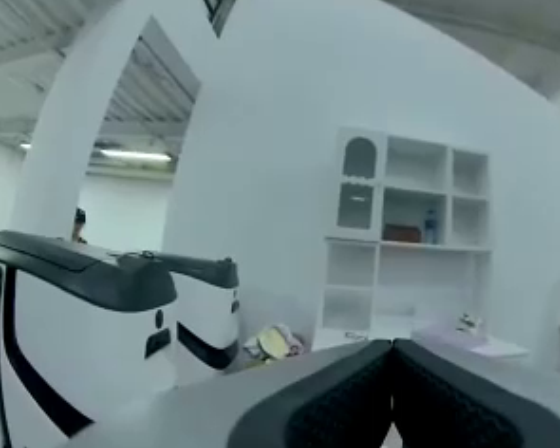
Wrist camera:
Estimate depth: the spot at pixel <141, 211>. I need it in feet. Use a full sentence.
The range from the camera to the spot at pixel <141, 211> is 19 ft.
What's nearer the camera in this picture, the spot at pixel <185, 352> or the spot at pixel <325, 80>? Use a full sentence.
Of the spot at pixel <185, 352> and the spot at pixel <325, 80>, the lower depth value goes to the spot at pixel <185, 352>.
Estimate the distance from the camera to the spot at pixel <502, 300>. I need it in feet. Tell me briefly.
The depth of the spot at pixel <502, 300> is 5 ft.
i need the depth for the spot at pixel <300, 25>
I need it in feet. Use a full sentence.
The estimated depth of the spot at pixel <300, 25> from the camera is 7 ft.
